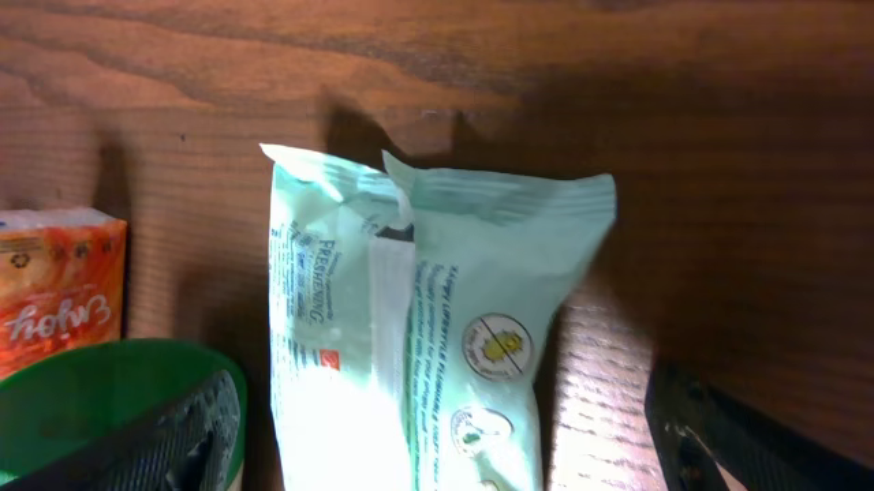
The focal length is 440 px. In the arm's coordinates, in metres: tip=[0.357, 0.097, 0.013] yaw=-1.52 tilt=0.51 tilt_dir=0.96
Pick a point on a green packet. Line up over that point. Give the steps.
Green packet: at (411, 416)
Where the gripper would land: (431, 405)
Gap right in the picture ≈ -0.003 m
Gap up in the picture ≈ -0.002 m
Picture right, in the arm's axes = (cos(yaw), sin(yaw)) = (cos(-1.52), sin(-1.52)) = (0.051, -0.999)
Picture up, in the arm's axes = (-sin(yaw), cos(yaw)) = (0.999, 0.051)
Move = gap right * picture right + gap up * picture up = -0.003 * (0.051, -0.999) + (-0.002) * (0.999, 0.051) = (-0.002, 0.003) m
Target = tip + move = (0.357, 0.097) + (-0.002, 0.003) = (0.355, 0.100) m
Distance to move = sqrt((-0.002)^2 + 0.003^2) = 0.004 m
Lined up before the move (within 0.02 m)? 0.004 < 0.02, so yes
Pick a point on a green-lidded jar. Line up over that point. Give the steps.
Green-lidded jar: at (71, 400)
Where the gripper would land: (431, 405)
Gap right in the picture ≈ -0.100 m
Gap up in the picture ≈ -0.012 m
Picture right, in the arm's axes = (cos(yaw), sin(yaw)) = (cos(-1.52), sin(-1.52)) = (0.051, -0.999)
Picture up, in the arm's axes = (-sin(yaw), cos(yaw)) = (0.999, 0.051)
Move = gap right * picture right + gap up * picture up = -0.100 * (0.051, -0.999) + (-0.012) * (0.999, 0.051) = (-0.017, 0.099) m
Target = tip + move = (0.357, 0.097) + (-0.017, 0.099) = (0.340, 0.196) m
Distance to move = sqrt((-0.017)^2 + 0.099^2) = 0.100 m
Lined up before the move (within 0.02 m)? 0.100 >= 0.02, so no
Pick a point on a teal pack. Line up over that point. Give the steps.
Teal pack: at (511, 229)
Where the gripper would land: (431, 405)
Gap right in the picture ≈ 0.016 m
Gap up in the picture ≈ 0.039 m
Picture right, in the arm's axes = (cos(yaw), sin(yaw)) = (cos(-1.52), sin(-1.52)) = (0.051, -0.999)
Picture up, in the arm's axes = (-sin(yaw), cos(yaw)) = (0.999, 0.051)
Move = gap right * picture right + gap up * picture up = 0.016 * (0.051, -0.999) + 0.039 * (0.999, 0.051) = (0.040, -0.014) m
Target = tip + move = (0.357, 0.097) + (0.040, -0.014) = (0.397, 0.083) m
Distance to move = sqrt(0.040^2 + (-0.014)^2) = 0.042 m
Lined up before the move (within 0.02 m)? 0.042 >= 0.02, so no
